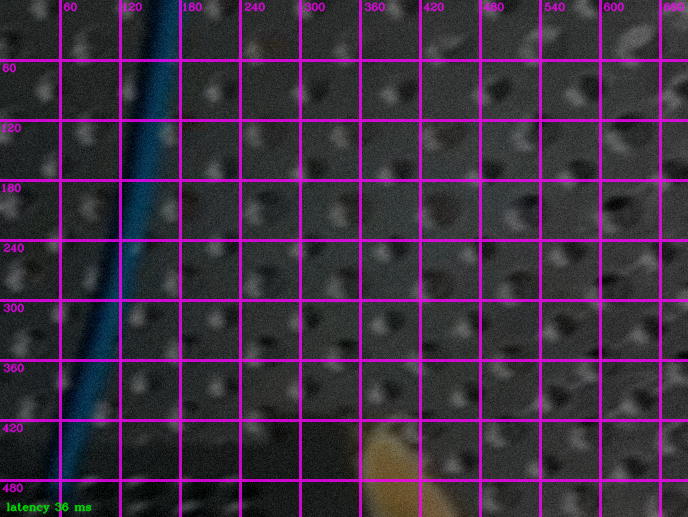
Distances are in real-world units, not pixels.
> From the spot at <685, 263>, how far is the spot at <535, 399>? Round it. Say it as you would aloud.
five centimetres
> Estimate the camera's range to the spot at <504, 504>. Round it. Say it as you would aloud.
forty-one centimetres
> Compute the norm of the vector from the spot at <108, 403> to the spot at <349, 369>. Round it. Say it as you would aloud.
six centimetres
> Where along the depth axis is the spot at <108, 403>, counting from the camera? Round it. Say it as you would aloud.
thirty-nine centimetres
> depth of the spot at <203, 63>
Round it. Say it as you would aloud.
thirty-five centimetres
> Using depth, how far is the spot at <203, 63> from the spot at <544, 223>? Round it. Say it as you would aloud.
nine centimetres
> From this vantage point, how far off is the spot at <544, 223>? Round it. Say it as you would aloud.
thirty-seven centimetres
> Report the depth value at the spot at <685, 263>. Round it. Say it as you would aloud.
thirty-seven centimetres
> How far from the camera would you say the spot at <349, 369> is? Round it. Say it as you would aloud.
thirty-nine centimetres
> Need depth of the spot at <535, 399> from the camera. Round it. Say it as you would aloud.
thirty-nine centimetres
